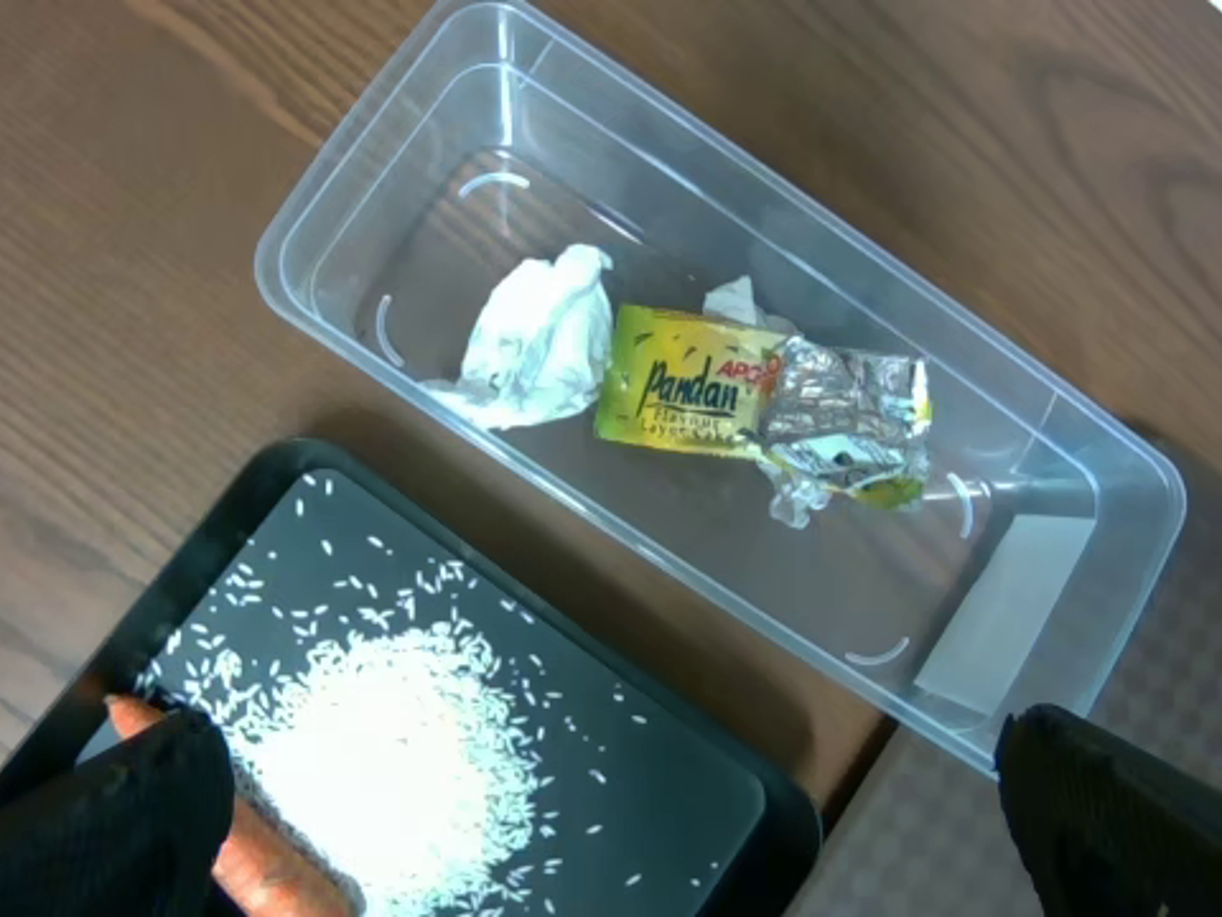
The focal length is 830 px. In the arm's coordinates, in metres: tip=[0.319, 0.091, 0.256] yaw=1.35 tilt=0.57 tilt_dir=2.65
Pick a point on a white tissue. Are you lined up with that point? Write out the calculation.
White tissue: pixel (538, 342)
Going straight down, the gripper lands at: (502, 592)
Error right in the image ~ 0.010 m
Error up in the image ~ 0.100 m
Image right, in the arm's axes = (cos(yaw), sin(yaw)) = (cos(1.35), sin(1.35)) = (0.219, 0.976)
Image up, in the arm's axes = (-sin(yaw), cos(yaw)) = (-0.976, 0.219)
Move = error right * image right + error up * image up = 0.010 * (0.219, 0.976) + 0.100 * (-0.976, 0.219) = (-0.095, 0.032) m
Goal = tip + move = (0.319, 0.091) + (-0.095, 0.032) = (0.224, 0.123) m
Length of the move = sqrt((-0.095)**2 + 0.032**2) = 0.100 m
Lined up (within 0.02 m)? 0.100 >= 0.02, so no
